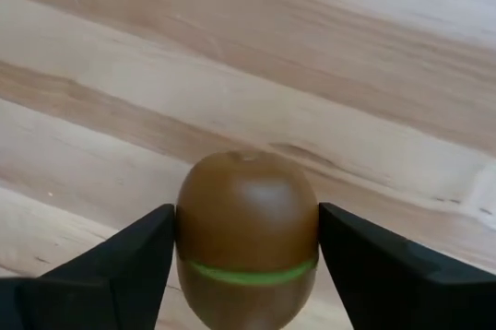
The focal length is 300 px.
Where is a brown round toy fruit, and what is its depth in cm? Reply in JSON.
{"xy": [247, 205], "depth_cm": 8.4}
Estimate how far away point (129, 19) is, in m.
0.12
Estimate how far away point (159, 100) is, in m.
0.13
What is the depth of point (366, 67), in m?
0.12
